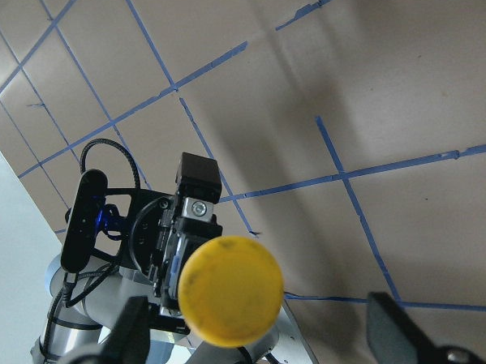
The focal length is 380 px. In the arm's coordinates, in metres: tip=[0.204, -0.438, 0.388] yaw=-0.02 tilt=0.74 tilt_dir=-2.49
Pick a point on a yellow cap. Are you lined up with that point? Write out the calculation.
Yellow cap: at (230, 289)
Going straight down, the gripper lands at: (434, 79)
Offset right in the image ≈ -0.011 m
Offset up in the image ≈ 0.009 m (measured parallel to the ground, though from here the point appears below the landing spot)
Image right, in the arm's axes = (cos(yaw), sin(yaw)) = (cos(-0.02), sin(-0.02)) = (1.000, -0.020)
Image up, in the arm's axes = (-sin(yaw), cos(yaw)) = (0.020, 1.000)
Move = offset right × image right + offset up × image up = -0.011 × (1.000, -0.020) + 0.009 × (0.020, 1.000) = (-0.011, 0.009) m
New position = tip + move = (0.204, -0.438) + (-0.011, 0.009) = (0.193, -0.429) m
Length of the move = √((-0.011)² + 0.009²) = 0.014 m
Lined up (within 0.02 m)? 0.014 < 0.02, so yes
